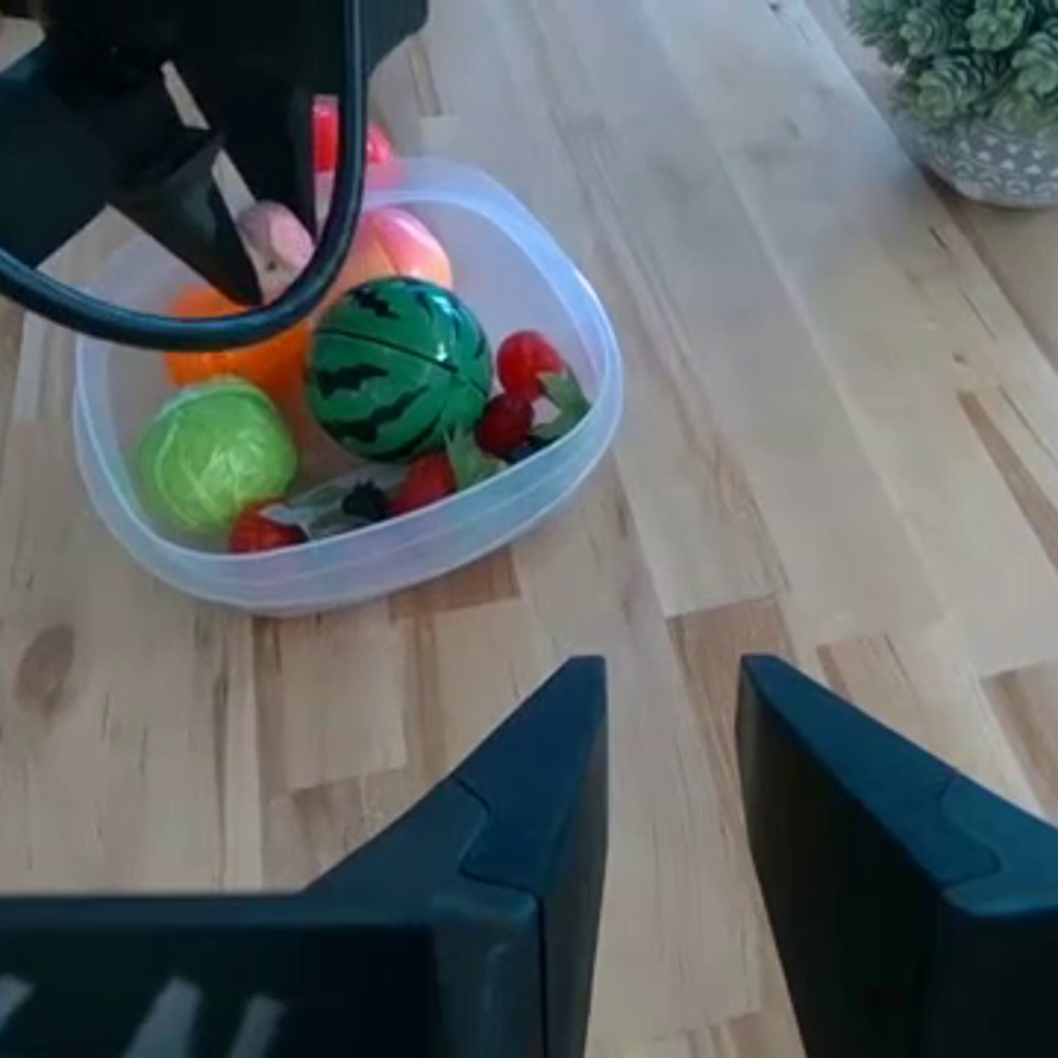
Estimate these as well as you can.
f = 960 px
From the image, the width of the pale green ball is estimated at 1.9 in.
Measured across, the striped green melon comes to 2.3 in.
From the lens, the pale green ball is about 11.6 in away.
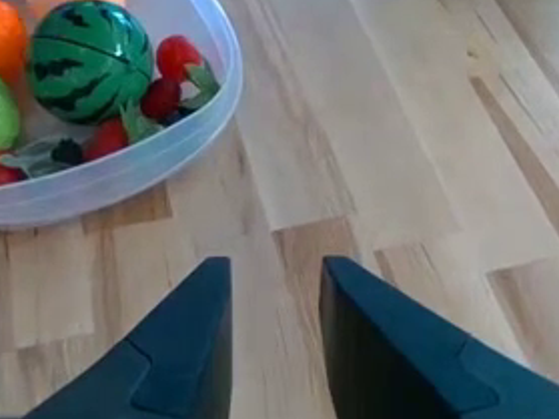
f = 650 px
From the image, the width of the small watermelon is estimated at 2.3 in.
From the lens, the small watermelon is about 11.6 in away.
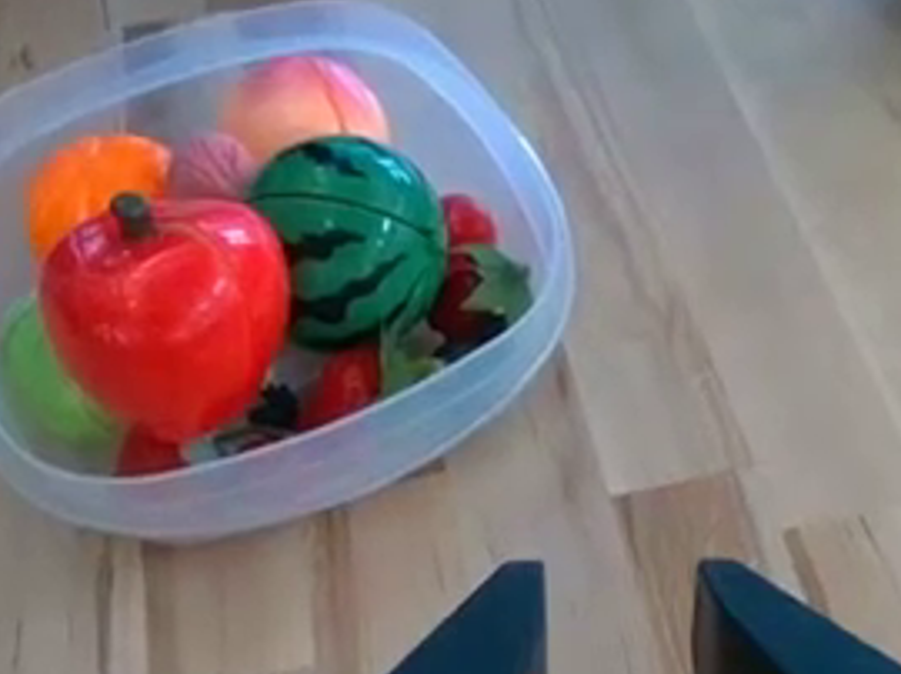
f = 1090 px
From the image, the width of the green melon is estimated at 1.7 in.
From the lens, the green melon is about 11.2 in away.
